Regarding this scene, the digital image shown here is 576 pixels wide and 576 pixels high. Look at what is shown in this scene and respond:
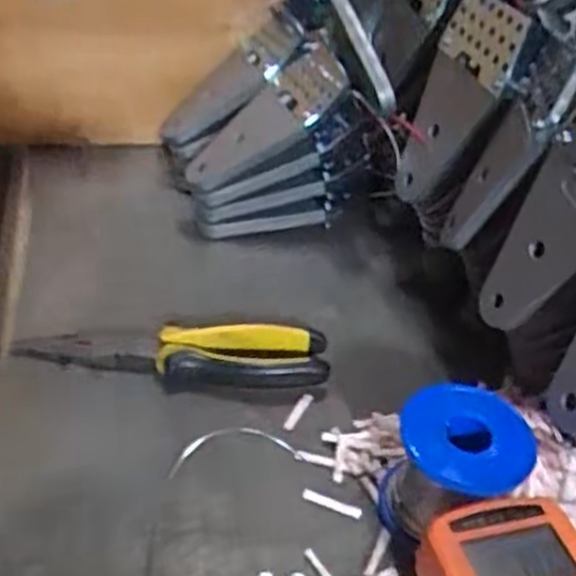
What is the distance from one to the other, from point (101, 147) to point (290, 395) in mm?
340

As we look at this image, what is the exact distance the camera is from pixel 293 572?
34.8 centimetres

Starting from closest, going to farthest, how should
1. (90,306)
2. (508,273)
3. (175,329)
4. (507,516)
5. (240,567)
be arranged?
(507,516) < (240,567) < (508,273) < (175,329) < (90,306)

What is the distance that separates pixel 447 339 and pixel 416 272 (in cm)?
5.8

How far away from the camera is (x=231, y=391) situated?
0.439 metres

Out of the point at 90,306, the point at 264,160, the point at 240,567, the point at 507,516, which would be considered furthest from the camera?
the point at 90,306

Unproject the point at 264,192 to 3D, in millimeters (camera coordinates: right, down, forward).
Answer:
(-18, -72, 560)

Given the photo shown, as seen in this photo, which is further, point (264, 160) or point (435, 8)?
point (264, 160)

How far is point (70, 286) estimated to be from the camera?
2.104 ft

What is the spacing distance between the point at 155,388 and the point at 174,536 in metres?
0.106

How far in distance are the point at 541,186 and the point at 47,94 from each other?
1.440ft

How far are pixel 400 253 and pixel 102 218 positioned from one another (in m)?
0.251

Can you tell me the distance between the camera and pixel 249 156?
540 mm

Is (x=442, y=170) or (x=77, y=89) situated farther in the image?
(x=77, y=89)

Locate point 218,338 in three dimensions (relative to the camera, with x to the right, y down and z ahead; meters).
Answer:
(-0.043, 0.032, 0.458)

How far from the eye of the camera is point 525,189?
390 mm

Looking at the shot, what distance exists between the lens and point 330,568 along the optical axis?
35.3cm

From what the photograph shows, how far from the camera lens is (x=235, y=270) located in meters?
0.583

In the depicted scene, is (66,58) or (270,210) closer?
(270,210)

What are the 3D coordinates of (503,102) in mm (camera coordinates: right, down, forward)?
(121, -104, 425)

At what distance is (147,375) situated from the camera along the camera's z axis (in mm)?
445

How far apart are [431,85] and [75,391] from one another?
290 mm

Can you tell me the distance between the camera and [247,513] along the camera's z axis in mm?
374
